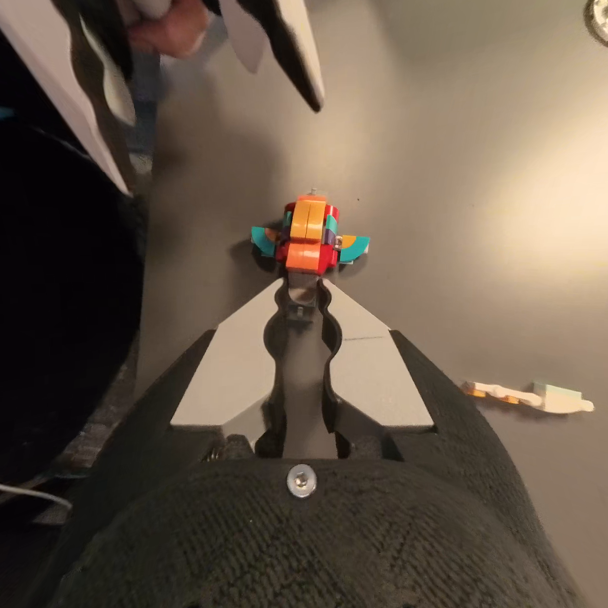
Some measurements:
the depth at pixel column 563, row 533, in centimetres? Digits only. -> 12.3
From the camera's point of view, which is nearer: pixel column 41, row 500 or pixel column 535, row 265? -> pixel column 535, row 265
So how far away from us is pixel column 66, row 234 in this picture, in centimetres? Digits only. -> 22.7
what is distance of pixel column 157, row 13 to the camera
Report lengths in centimetres. Digits only. -> 13.5
Pixel column 148, row 142 nearer to the lens than pixel column 606, row 351? -> no
